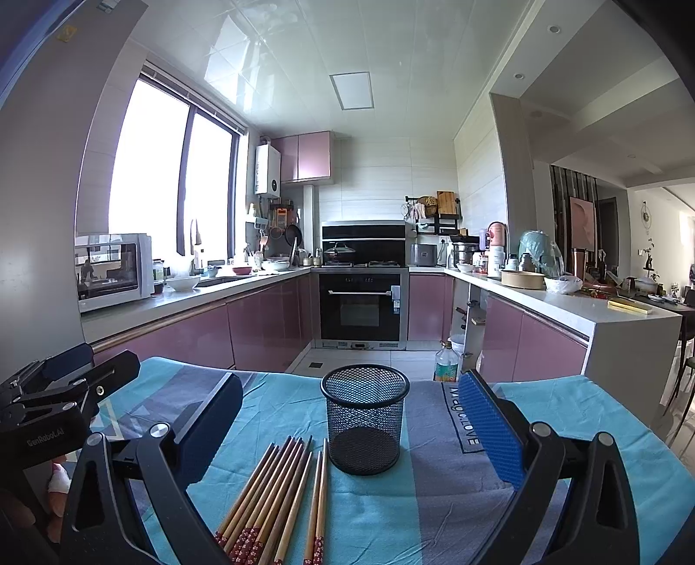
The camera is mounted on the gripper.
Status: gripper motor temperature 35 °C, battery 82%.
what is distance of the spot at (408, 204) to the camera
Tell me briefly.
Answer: The depth is 2.66m.
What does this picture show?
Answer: A gripper's jaws are over a table with a blue and grey cloth, a mesh holder and a bunch of chopsticks, with a pink-cabinet kitchen behind.
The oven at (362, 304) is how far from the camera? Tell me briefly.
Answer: It's about 2.41m away.
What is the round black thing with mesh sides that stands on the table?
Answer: A mesh pen holder
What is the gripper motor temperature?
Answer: 35 °C
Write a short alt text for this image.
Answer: Chopsticks and a black mesh holder on a cloth-covered table in front of a kitchen.
